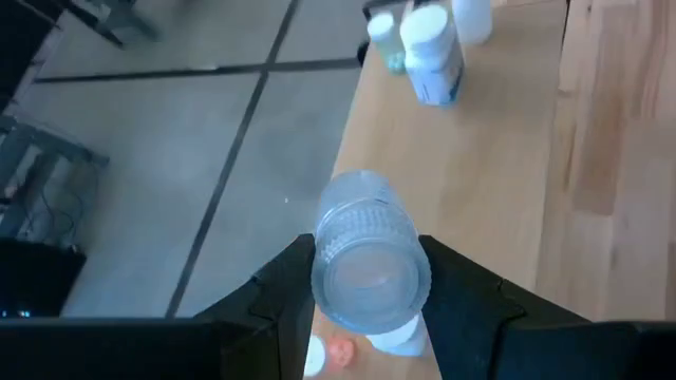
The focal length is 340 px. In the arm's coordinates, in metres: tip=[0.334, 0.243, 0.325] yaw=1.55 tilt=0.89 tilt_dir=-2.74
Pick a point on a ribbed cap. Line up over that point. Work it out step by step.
Ribbed cap: pixel (370, 253)
Spot straight below the gripper: (371, 252)
Gap right in the picture: about 0.008 m
Gap up in the picture: about -0.007 m
Picture right, in the arm's axes = (cos(yaw), sin(yaw)) = (cos(1.55), sin(1.55)) = (0.021, 1.000)
Picture up, in the arm's axes = (-sin(yaw), cos(yaw)) = (-1.000, 0.021)
Move = gap right * picture right + gap up * picture up = 0.008 * (0.021, 1.000) + (-0.007) * (-1.000, 0.021) = (0.007, 0.008) m
New position = tip + move = (0.334, 0.243) + (0.007, 0.008) = (0.341, 0.251) m
Distance to move = sqrt(0.007^2 + 0.008^2) = 0.011 m
Lined up already (within 0.02 m)? 0.011 < 0.02, so yes
